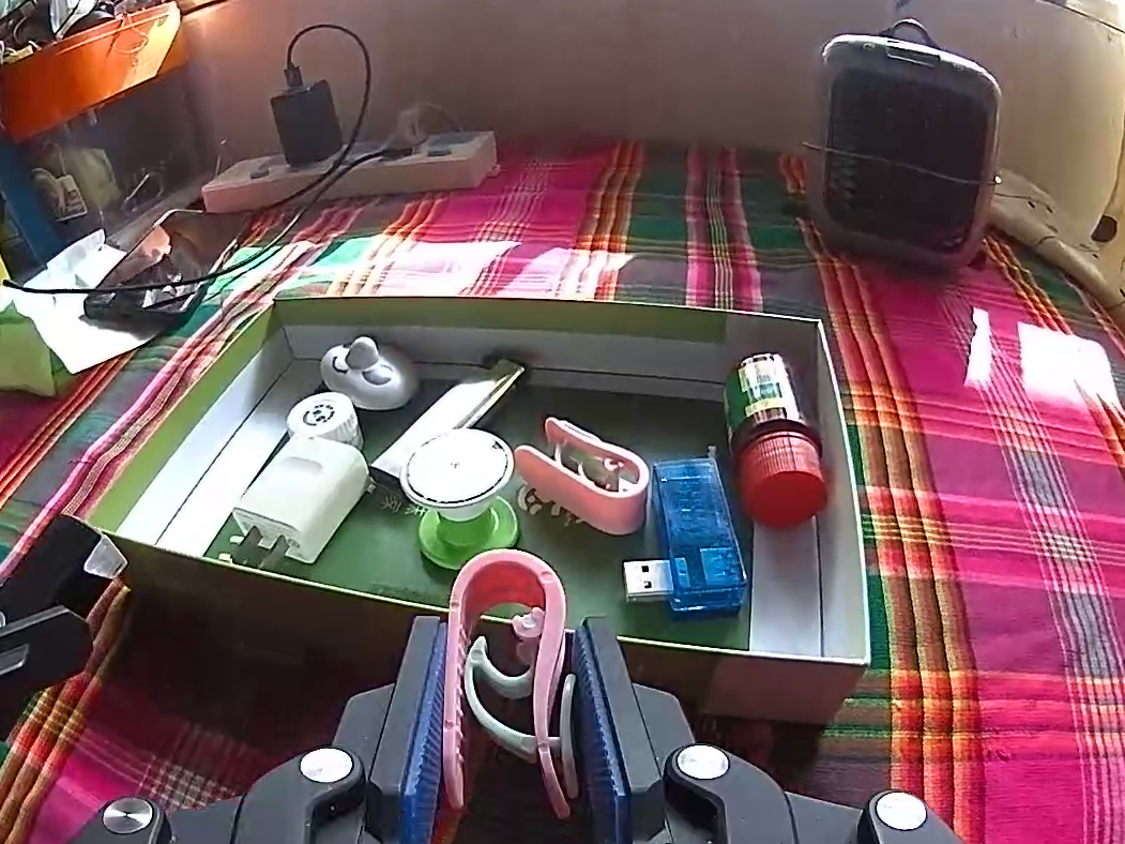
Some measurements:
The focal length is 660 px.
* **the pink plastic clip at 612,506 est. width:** 26 millimetres
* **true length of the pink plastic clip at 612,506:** 46 millimetres
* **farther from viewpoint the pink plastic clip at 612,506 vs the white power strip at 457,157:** The white power strip
